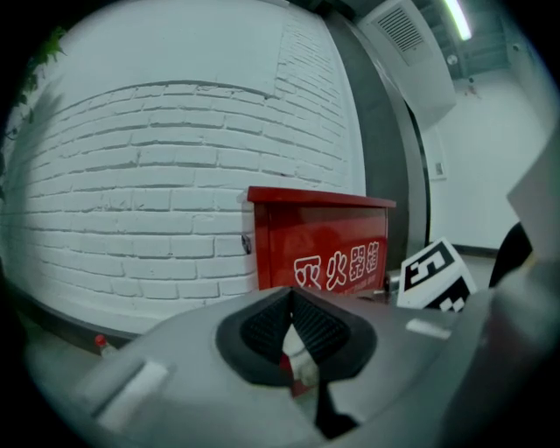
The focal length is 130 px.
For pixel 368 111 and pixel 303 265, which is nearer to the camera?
pixel 303 265

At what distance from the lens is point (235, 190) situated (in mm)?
362

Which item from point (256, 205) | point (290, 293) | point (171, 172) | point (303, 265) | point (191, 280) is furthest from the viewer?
point (191, 280)

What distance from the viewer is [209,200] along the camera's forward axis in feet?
1.095

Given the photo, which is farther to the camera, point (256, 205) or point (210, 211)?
point (210, 211)

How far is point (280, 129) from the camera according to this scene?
0.405 meters

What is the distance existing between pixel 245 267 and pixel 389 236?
0.554 m

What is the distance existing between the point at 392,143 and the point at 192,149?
729 mm

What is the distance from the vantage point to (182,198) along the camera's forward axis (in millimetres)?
302

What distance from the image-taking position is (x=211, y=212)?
13.30 inches

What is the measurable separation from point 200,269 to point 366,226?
0.435 metres

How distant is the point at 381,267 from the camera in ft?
0.959

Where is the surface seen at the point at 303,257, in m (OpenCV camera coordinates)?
(0.029, 0.051, 0.187)

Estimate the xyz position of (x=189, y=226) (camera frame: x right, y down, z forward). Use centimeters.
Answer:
(-25.5, 1.0, 31.4)

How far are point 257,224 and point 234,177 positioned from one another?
26.2cm

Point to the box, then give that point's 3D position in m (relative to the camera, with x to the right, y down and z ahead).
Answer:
(320,246), at (0.058, 0.037, 0.199)

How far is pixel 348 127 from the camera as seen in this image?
54.1 centimetres

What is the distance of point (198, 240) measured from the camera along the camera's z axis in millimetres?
326
